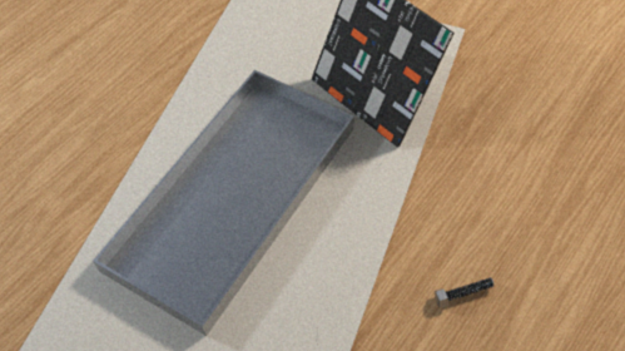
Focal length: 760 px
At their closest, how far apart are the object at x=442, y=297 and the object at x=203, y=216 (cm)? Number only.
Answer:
12.6
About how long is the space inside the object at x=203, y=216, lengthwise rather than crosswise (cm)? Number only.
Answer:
21.0
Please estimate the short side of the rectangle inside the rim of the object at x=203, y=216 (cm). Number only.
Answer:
9.6
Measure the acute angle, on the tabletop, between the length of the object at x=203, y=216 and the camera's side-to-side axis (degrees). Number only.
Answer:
58
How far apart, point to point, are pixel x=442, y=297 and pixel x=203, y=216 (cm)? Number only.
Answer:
19.7
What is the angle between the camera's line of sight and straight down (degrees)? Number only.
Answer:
33
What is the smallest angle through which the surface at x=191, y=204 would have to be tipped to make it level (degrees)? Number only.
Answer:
0
